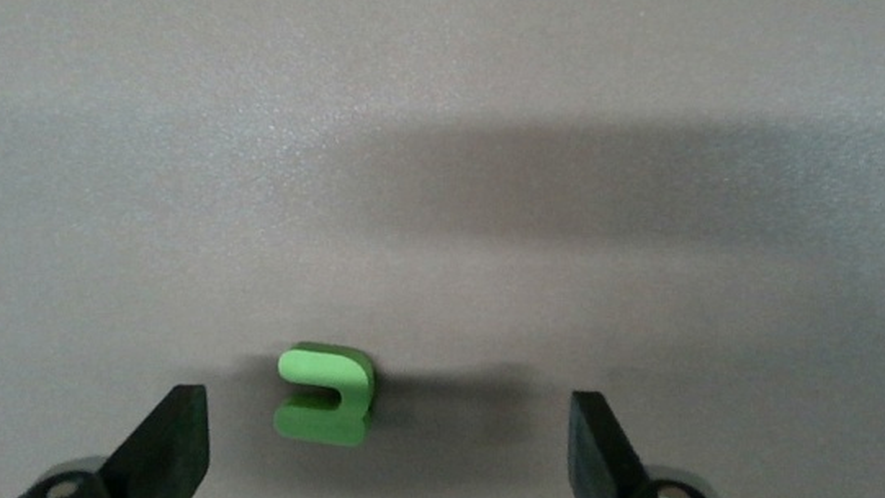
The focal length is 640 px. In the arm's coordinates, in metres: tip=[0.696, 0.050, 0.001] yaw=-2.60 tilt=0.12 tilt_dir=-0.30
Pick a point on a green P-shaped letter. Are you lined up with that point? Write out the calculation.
Green P-shaped letter: pixel (334, 420)
Spot straight below the gripper: (391, 416)
Error right in the image ≈ -0.013 m
Error up in the image ≈ 0.001 m
Image right, in the arm's axes = (cos(yaw), sin(yaw)) = (cos(-2.60), sin(-2.60)) = (-0.857, -0.516)
Image up, in the arm's axes = (-sin(yaw), cos(yaw)) = (0.516, -0.857)
Move = error right × image right + error up × image up = -0.013 × (-0.857, -0.516) + 0.001 × (0.516, -0.857) = (0.012, 0.006) m
New position = tip + move = (0.696, 0.050) + (0.012, 0.006) = (0.708, 0.056) m
Distance to move = √(0.012² + 0.006²) = 0.013 m
Lined up (within 0.02 m)? 0.013 < 0.02, so yes
